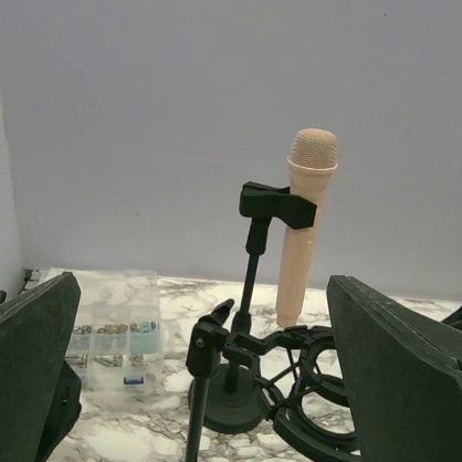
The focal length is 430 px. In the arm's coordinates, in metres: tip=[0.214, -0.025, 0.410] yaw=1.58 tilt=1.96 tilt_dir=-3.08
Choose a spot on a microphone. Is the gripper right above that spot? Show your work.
Microphone: at (313, 166)
Going straight down, the gripper lands: below the picture
Offset right in the picture ≈ 0.098 m
Offset up in the picture ≈ 0.273 m
Picture right, in the arm's axes = (cos(yaw), sin(yaw)) = (cos(1.58), sin(1.58)) = (-0.009, 1.000)
Picture up, in the arm's axes = (-sin(yaw), cos(yaw)) = (-1.000, -0.009)
Move = offset right · picture right + offset up · picture up = 0.098 · (-0.009, 1.000) + 0.273 · (-1.000, -0.009) = (-0.274, 0.096) m
Goal = tip + move = (0.214, -0.025) + (-0.274, 0.096) = (-0.060, 0.071) m
Distance to move = √((-0.274)² + 0.096²) = 0.290 m
Lined up (within 0.02 m)? 0.290 ≥ 0.02, so no
